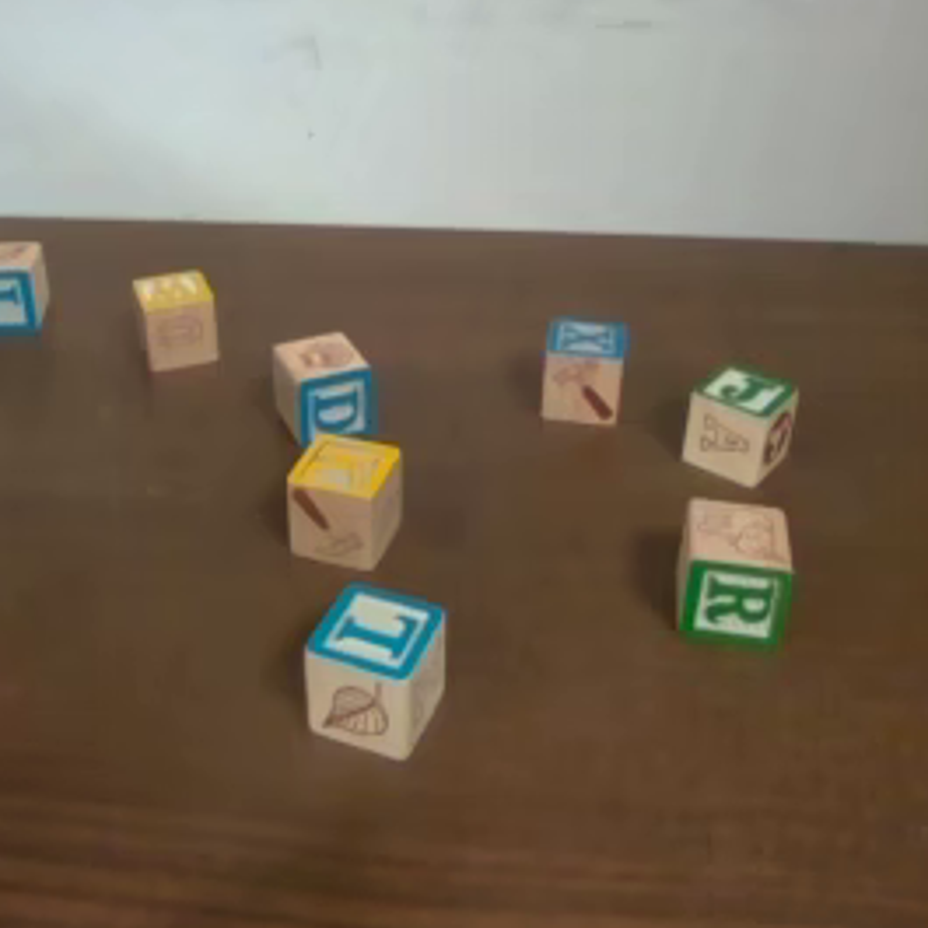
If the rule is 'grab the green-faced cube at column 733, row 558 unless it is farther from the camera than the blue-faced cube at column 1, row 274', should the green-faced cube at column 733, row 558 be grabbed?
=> yes
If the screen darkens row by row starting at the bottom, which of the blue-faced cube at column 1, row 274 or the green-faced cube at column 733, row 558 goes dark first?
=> the green-faced cube
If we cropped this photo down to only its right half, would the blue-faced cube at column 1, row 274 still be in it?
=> no
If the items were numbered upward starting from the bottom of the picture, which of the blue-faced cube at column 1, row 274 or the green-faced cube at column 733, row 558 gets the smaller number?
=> the green-faced cube
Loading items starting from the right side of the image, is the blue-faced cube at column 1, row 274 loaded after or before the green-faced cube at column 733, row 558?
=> after
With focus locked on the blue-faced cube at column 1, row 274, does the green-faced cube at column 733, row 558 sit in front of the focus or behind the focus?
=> in front of the focus
